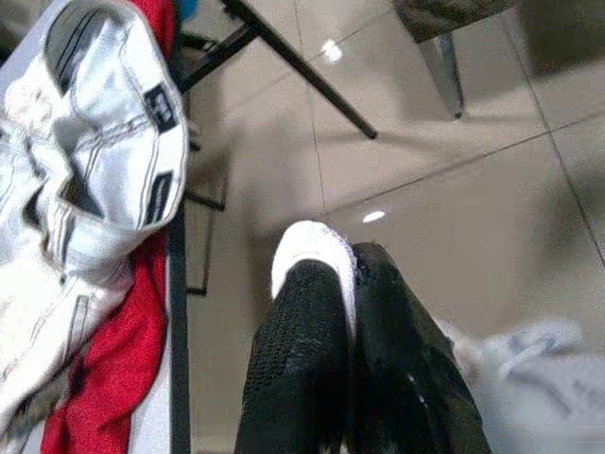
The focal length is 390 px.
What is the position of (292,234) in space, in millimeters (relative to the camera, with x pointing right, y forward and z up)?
(-3, 91, 0)

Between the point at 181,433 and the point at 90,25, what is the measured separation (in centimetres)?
36.6

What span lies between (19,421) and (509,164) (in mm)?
945

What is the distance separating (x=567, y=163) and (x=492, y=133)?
17.2 centimetres

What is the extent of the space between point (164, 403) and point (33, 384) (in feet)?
0.381

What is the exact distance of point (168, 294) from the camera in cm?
28.5

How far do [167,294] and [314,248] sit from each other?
233 millimetres

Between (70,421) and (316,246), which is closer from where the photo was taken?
(316,246)

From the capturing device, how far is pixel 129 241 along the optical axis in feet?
0.846

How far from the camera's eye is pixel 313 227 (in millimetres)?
88

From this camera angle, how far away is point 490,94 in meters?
0.928

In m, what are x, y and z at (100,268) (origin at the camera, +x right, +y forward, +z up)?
(-0.140, 0.264, -0.024)

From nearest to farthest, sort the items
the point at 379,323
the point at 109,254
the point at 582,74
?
the point at 379,323
the point at 109,254
the point at 582,74

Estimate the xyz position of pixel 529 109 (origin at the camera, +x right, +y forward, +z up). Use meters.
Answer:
(0.517, 0.872, 0.285)

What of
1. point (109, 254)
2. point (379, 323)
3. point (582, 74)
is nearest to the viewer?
point (379, 323)

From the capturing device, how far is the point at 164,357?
0.880 feet

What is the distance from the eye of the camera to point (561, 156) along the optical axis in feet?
2.691

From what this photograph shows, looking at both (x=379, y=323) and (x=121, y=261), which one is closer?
(x=379, y=323)

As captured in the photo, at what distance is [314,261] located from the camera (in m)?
0.078

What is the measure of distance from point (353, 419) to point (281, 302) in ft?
0.078

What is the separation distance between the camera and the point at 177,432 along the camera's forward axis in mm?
253

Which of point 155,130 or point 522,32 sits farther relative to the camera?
point 522,32

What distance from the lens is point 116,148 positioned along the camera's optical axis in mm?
348
